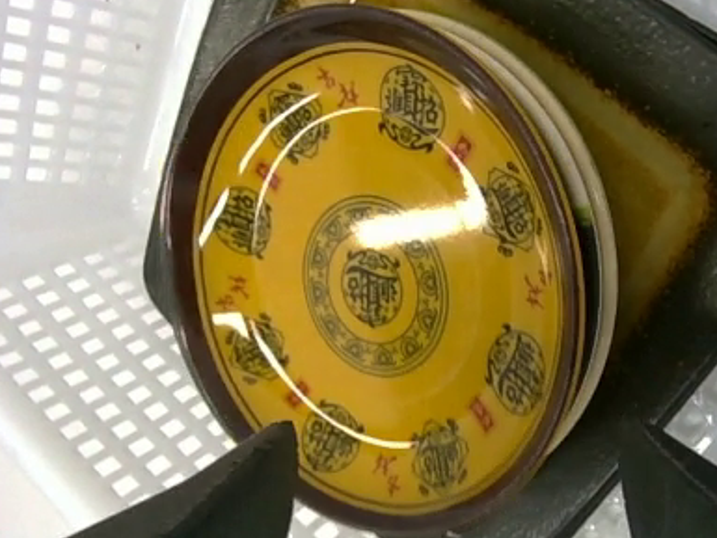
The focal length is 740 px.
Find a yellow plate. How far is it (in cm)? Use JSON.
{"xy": [371, 237], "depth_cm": 21.0}
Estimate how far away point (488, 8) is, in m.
0.20
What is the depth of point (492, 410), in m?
0.20
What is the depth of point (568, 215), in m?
0.17
